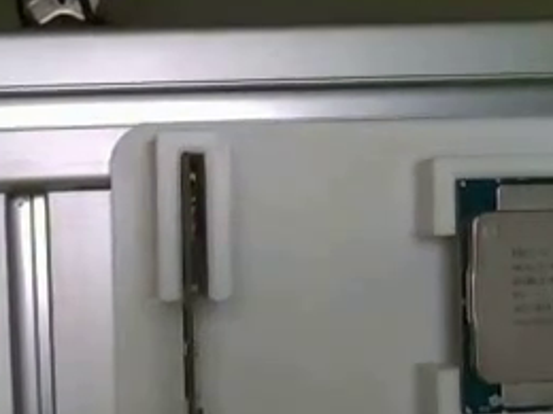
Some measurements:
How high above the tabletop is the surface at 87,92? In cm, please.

approx. 0.0 cm

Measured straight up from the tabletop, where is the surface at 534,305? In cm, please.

approx. 2.2 cm

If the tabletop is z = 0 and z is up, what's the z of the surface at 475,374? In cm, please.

approx. 2.0 cm

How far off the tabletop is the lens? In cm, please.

approx. 20.0 cm

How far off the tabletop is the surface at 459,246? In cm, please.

approx. 1.9 cm

